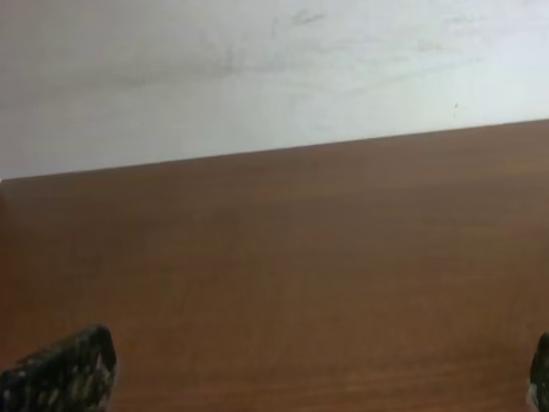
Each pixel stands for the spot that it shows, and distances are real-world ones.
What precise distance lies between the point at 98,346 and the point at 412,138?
1.804 ft

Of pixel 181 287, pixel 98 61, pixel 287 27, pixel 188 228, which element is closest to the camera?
pixel 181 287

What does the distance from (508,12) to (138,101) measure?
49.9 cm

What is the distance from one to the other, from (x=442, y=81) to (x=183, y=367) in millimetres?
463

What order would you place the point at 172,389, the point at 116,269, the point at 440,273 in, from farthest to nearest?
the point at 116,269 > the point at 440,273 > the point at 172,389

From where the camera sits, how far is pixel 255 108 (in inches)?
24.04

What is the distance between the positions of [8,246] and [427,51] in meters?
0.552

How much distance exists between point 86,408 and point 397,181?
1.457 ft

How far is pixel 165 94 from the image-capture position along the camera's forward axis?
61.8 cm

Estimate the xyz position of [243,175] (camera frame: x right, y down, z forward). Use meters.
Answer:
(-0.038, -0.041, 0.582)

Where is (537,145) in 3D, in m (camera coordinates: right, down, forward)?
(0.325, -0.075, 0.498)

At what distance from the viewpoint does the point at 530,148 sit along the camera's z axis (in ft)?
1.636

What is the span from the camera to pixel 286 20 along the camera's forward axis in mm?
544

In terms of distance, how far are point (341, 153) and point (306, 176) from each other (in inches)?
2.86

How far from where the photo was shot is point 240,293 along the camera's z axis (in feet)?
1.249

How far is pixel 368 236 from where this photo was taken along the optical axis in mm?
413

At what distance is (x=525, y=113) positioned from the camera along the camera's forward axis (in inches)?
21.98

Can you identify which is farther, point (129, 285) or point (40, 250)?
point (40, 250)

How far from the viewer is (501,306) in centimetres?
30.4

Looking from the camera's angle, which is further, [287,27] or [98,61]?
[98,61]

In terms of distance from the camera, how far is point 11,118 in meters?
0.668

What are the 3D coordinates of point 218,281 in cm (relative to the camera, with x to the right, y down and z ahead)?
(-4.9, 6.7, 40.2)

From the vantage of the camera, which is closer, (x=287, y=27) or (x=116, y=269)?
(x=116, y=269)
